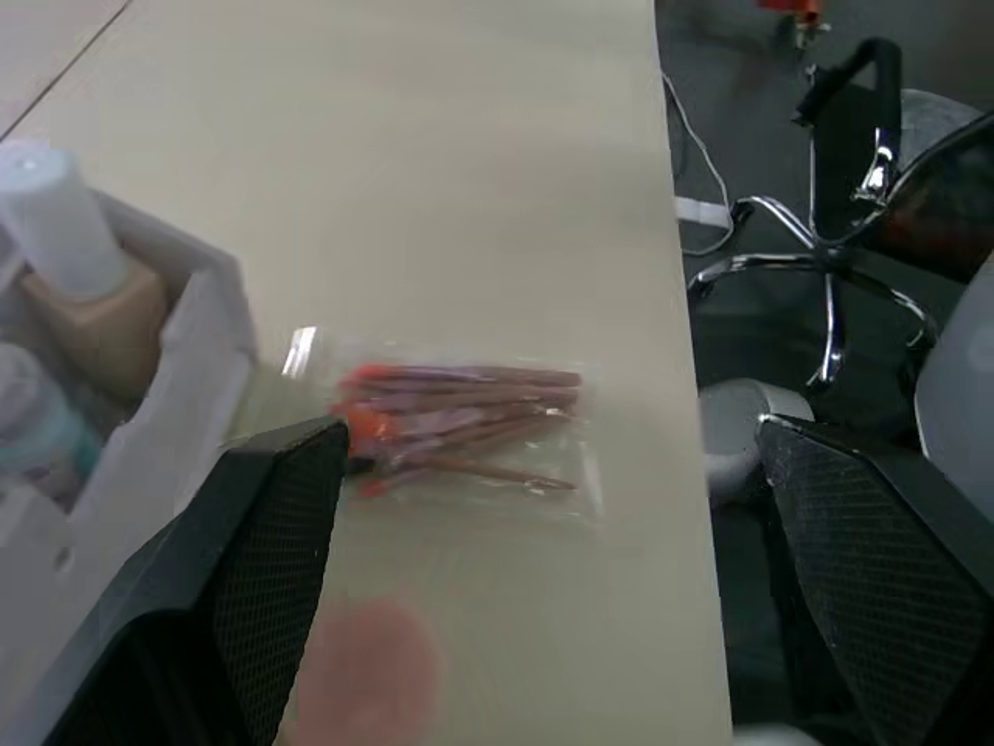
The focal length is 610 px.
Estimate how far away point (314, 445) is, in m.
0.09
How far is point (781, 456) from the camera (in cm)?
9.4
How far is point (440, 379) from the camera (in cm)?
28.1
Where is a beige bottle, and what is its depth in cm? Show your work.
Position in the image: (98, 299)
Edge pixels: (31, 300), (114, 240)
Apparent span = √((114 − 31)² + (300 − 240)²) = 102 px
Physical span ≈ 3.0 cm
Distance = focal length × physical span ÷ apparent span = 610 × 3.0 ÷ 102 = 17.9 cm
